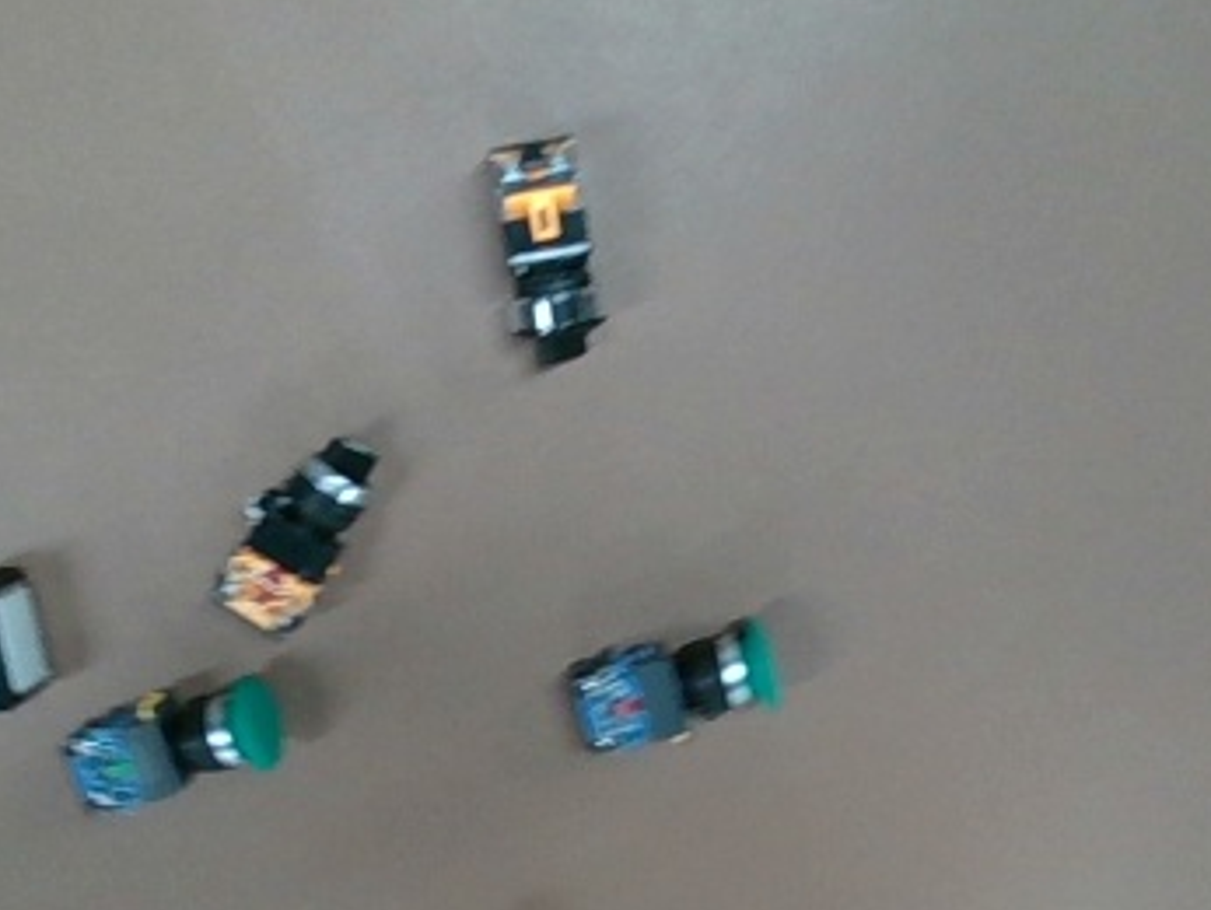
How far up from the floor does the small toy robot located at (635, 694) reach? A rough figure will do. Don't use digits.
One inch
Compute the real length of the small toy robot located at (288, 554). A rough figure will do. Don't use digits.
Three inches
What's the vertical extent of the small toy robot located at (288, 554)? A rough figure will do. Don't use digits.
One inch
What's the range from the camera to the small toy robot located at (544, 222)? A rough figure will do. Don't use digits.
Eighteen inches
